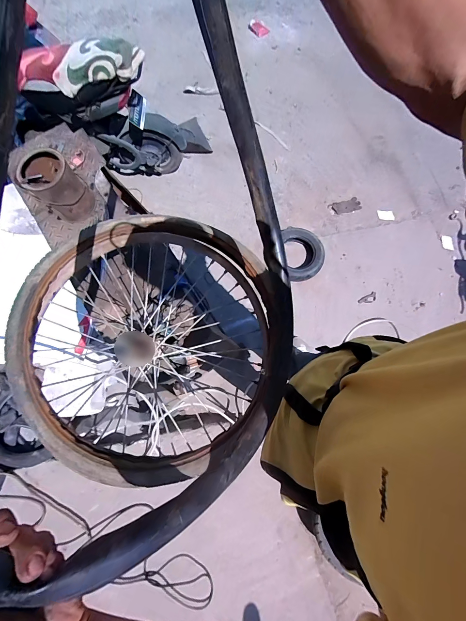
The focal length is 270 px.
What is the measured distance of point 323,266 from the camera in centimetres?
154.7

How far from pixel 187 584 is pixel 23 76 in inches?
80.35

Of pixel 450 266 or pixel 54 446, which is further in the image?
pixel 450 266

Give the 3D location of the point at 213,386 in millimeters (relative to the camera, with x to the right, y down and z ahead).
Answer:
(-99, 384, 1368)

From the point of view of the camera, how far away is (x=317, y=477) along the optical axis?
358mm

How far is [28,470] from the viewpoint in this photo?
1017 mm

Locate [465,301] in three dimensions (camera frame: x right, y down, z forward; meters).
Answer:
(1.290, -0.052, 1.508)

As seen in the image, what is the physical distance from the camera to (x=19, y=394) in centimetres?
50.2

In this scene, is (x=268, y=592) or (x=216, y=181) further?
(x=216, y=181)

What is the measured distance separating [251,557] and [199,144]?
7.074 feet

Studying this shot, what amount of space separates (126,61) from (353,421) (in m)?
1.45

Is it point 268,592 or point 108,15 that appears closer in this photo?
point 268,592

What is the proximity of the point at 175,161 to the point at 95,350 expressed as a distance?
1.19 meters

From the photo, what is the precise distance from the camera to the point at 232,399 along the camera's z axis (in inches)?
54.29

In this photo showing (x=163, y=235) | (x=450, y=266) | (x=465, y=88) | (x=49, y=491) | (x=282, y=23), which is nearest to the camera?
(x=465, y=88)

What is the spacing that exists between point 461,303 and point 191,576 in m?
1.82

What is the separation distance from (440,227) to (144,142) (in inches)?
69.82

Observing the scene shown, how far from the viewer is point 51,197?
764 millimetres

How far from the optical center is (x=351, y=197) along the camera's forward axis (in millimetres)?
1709

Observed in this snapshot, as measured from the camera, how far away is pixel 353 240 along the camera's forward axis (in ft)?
5.38

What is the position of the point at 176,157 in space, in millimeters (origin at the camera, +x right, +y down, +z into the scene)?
(-330, -897, 1589)

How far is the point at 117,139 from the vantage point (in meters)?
1.40

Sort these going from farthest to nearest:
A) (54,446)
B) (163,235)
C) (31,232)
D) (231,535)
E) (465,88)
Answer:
(31,232) → (231,535) → (163,235) → (54,446) → (465,88)
